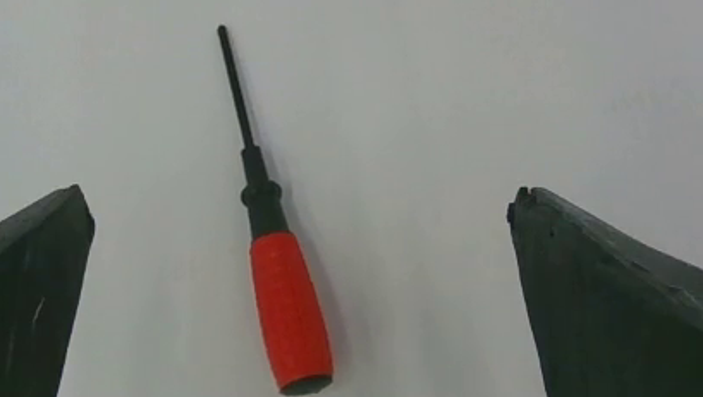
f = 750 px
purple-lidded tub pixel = Purple-lidded tub not visible.
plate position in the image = Not in view.
